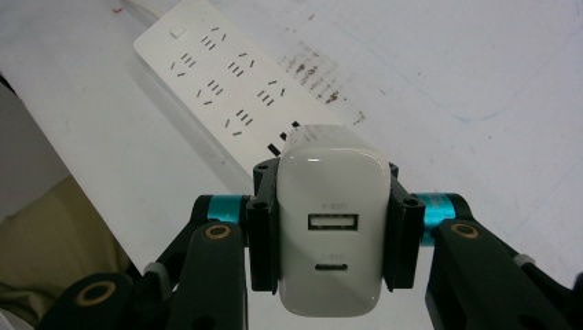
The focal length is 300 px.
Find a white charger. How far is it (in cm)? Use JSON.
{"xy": [334, 171], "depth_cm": 7.7}
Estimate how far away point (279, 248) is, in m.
0.085
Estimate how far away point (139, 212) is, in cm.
28.1
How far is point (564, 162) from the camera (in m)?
0.246
